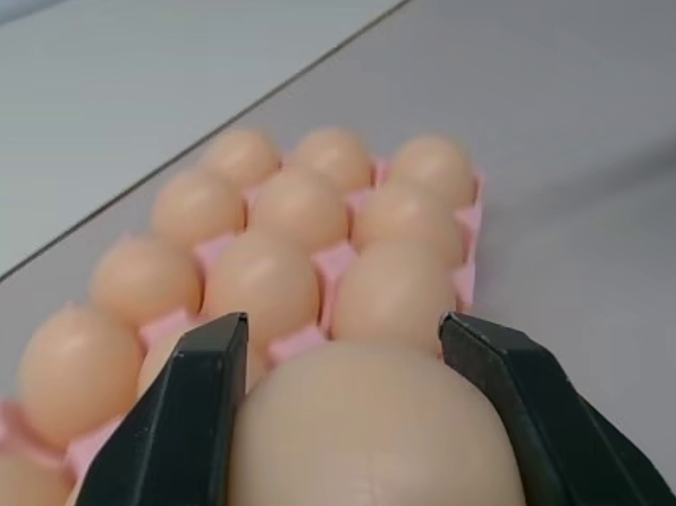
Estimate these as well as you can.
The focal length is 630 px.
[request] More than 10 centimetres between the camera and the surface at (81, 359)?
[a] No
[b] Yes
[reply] b
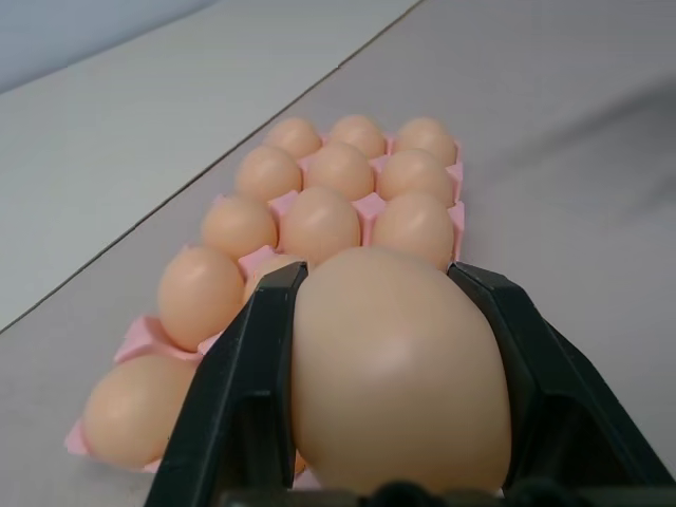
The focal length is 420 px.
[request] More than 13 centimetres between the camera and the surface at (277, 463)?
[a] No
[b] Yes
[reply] a
